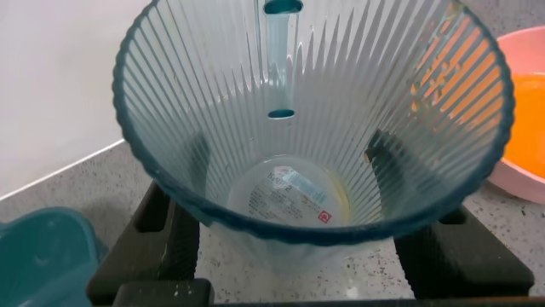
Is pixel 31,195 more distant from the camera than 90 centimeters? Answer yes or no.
no
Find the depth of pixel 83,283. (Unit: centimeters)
That's 27.5 centimeters.
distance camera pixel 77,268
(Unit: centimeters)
The camera is 27.7 centimeters from pixel 77,268.
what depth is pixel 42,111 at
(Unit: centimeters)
Estimated at 30.3 centimeters.
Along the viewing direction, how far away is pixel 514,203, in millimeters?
Pixel 514,203 sits about 224 millimeters away.
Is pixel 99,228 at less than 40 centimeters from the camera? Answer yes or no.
yes
